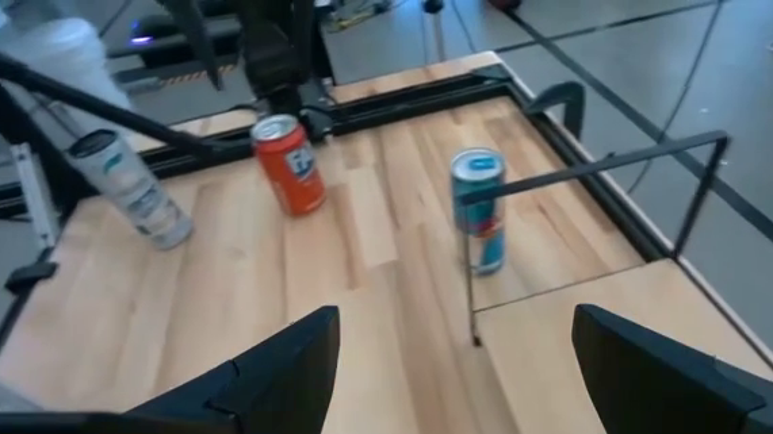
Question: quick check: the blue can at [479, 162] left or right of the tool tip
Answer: Right.

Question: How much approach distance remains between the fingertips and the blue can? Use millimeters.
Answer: About 315 millimeters.

